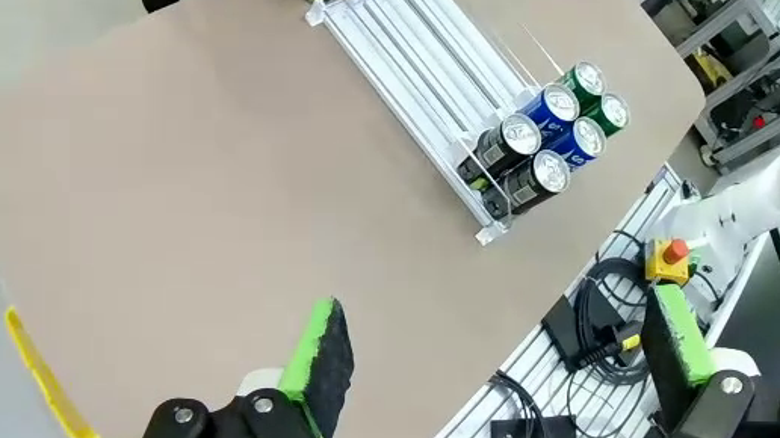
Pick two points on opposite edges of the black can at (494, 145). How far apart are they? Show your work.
Real span ≈ 5.0 cm
Edge pixels: (485, 133), (511, 167)
Span in pixels = √((511 − 485)² + (167 − 133)²) = 43 px
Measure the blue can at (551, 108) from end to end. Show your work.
Real span ≈ 5.5 cm
Edge pixels: (539, 93), (568, 129)
Span in pixels = √((568 − 539)² + (129 − 93)²) = 46 px
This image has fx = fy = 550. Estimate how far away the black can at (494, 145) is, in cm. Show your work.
Distance = focal length × real span ÷ span in pixels = 550 × 5.0 ÷ 43 = 64.0 cm
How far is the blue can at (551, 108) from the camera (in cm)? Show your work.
Distance = focal length × real span ÷ span in pixels = 550 × 5.5 ÷ 46 = 65.8 cm
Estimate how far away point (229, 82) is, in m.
0.604
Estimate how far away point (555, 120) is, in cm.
64.4
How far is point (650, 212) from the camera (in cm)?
107.0
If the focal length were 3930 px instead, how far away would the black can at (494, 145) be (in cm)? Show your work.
Distance = focal length × real span ÷ span in pixels = 3930 × 5.0 ÷ 43 = 457.0 cm
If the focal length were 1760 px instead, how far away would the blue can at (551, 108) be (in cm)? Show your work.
Distance = focal length × real span ÷ span in pixels = 1760 × 5.5 ÷ 46 = 210.4 cm
